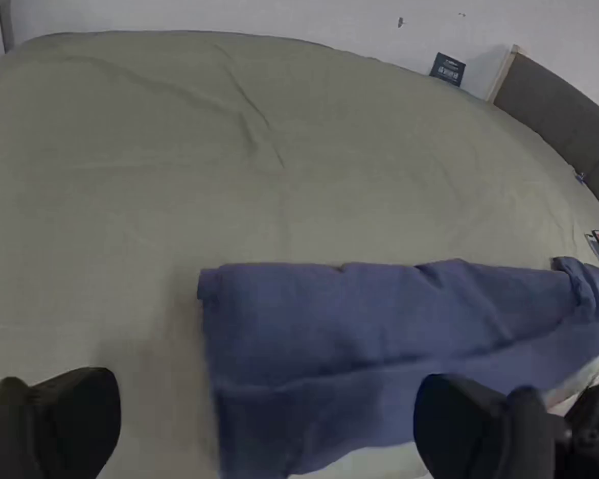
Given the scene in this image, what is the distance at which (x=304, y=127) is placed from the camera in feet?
1.230

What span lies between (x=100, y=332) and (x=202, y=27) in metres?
1.093

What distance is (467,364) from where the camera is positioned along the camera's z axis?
0.616 feet

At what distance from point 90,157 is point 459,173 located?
512 millimetres

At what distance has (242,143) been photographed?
31.7 centimetres

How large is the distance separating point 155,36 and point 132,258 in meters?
0.855

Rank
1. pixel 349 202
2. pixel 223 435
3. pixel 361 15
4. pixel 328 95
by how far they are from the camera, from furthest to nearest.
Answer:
pixel 361 15 > pixel 328 95 > pixel 349 202 > pixel 223 435

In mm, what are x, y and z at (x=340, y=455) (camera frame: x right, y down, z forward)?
(28, 129, 142)

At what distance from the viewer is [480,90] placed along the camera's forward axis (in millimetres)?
1139

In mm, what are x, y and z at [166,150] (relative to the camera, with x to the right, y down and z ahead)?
(-141, -97, 280)

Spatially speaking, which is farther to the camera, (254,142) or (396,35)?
(396,35)

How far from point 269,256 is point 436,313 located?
0.478ft

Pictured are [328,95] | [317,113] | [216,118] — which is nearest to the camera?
[216,118]

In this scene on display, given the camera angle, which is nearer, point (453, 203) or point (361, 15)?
point (453, 203)

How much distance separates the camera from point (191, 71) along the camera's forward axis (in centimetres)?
44.6

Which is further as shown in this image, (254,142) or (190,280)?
(254,142)

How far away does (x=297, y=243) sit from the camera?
0.241m

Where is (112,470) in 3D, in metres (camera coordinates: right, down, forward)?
(-0.100, 0.130, 0.104)

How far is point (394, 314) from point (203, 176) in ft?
0.693

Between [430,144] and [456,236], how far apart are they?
9.12 inches

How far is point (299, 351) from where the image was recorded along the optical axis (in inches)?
6.91

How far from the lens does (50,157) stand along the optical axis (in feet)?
0.772

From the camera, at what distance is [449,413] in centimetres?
6.9
